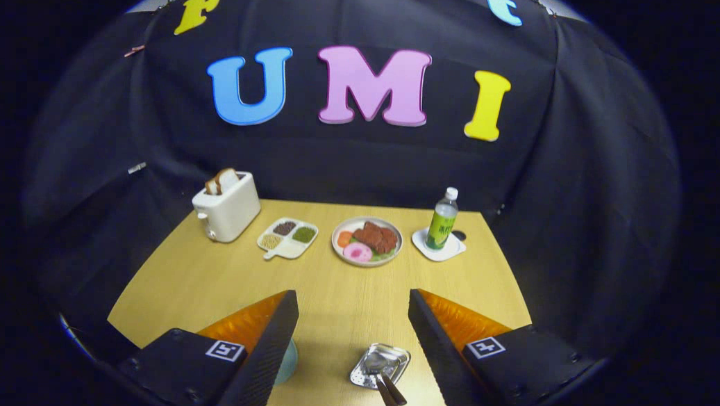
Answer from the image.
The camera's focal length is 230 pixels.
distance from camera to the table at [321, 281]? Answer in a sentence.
Seen from the camera, the table at [321, 281] lies at a depth of 52.0 centimetres.
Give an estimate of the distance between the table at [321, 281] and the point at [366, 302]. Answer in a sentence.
Taking depth into account, the table at [321, 281] and the point at [366, 302] are 12.5 centimetres apart.
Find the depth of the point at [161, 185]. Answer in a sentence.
The point at [161, 185] is at a depth of 80.3 centimetres.
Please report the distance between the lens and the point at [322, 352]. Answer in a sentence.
The point at [322, 352] appears at a camera distance of 35.0 centimetres.
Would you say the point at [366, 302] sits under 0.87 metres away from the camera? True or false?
True.
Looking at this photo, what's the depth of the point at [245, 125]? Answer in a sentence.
The point at [245, 125] sits 71.0 centimetres from the camera.
